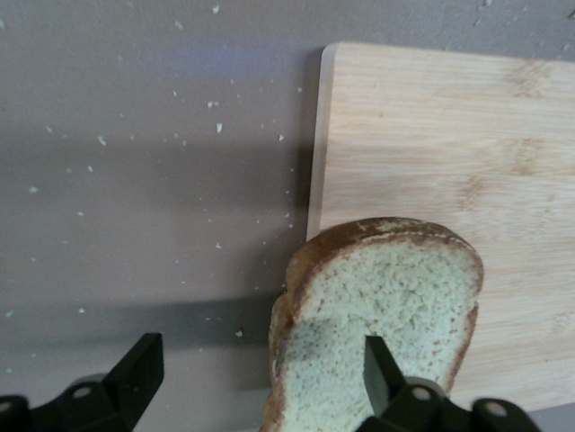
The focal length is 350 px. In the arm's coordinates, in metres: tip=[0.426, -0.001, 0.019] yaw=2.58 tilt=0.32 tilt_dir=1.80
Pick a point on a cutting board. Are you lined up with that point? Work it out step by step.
Cutting board: at (458, 141)
Going straight down, the gripper lands at: (264, 336)
Gap right in the image ≈ 0.097 m
Gap up in the image ≈ 0.090 m
Image right, in the arm's axes = (cos(yaw), sin(yaw)) = (cos(2.58), sin(2.58)) = (-0.846, 0.533)
Image up, in the arm's axes = (-sin(yaw), cos(yaw)) = (-0.533, -0.846)
Move = gap right · image right + gap up · image up = 0.097 · (-0.846, 0.533) + 0.090 · (-0.533, -0.846) = (-0.130, -0.024) m
Target = tip + move = (0.426, -0.001) + (-0.130, -0.024) = (0.296, -0.025) m
Length of the move = √((-0.130)² + (-0.024)²) = 0.132 m
Lined up (within 0.02 m)? 0.132 ≥ 0.02, so no
